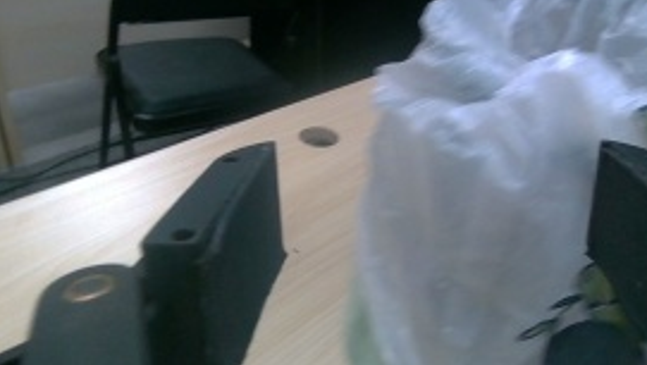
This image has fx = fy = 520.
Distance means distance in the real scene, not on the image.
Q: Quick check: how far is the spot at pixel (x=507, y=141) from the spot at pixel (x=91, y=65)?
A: About 1.7 meters
